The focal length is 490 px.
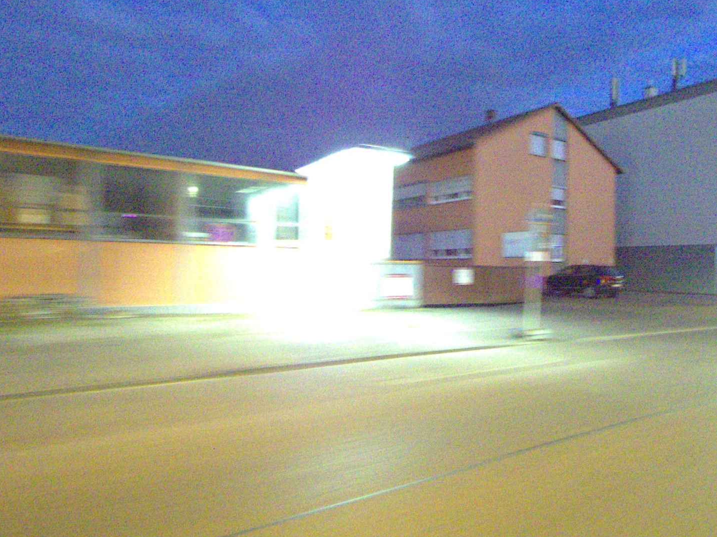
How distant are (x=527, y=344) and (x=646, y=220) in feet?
98.9

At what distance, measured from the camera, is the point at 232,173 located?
14824mm

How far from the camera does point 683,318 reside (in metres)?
17.0

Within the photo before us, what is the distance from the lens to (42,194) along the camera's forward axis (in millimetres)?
12254

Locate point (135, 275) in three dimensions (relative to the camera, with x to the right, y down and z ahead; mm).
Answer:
(-6164, 191, 13371)

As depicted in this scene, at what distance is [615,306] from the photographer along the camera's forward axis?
19.8 meters

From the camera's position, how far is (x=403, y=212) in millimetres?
31254

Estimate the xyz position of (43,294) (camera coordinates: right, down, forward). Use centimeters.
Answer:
(-798, 63, 1221)

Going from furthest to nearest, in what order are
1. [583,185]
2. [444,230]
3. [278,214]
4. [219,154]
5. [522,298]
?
[583,185], [444,230], [278,214], [522,298], [219,154]

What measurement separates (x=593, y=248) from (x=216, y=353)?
1134 inches

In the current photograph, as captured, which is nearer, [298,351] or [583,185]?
[298,351]

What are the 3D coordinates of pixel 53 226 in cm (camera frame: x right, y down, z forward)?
(-783, -103, 1238)

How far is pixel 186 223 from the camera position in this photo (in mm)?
14087

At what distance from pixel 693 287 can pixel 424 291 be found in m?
23.3

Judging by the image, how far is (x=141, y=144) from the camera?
1314cm

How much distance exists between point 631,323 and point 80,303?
51.5 feet

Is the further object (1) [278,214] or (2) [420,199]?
(2) [420,199]

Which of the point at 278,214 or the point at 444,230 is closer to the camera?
the point at 278,214

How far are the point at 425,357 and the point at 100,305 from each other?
29.6 feet

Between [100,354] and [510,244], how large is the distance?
1993 cm

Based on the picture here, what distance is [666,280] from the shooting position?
34.3 m

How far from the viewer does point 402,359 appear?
8894mm

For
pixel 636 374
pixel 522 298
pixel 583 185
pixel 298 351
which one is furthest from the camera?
pixel 583 185
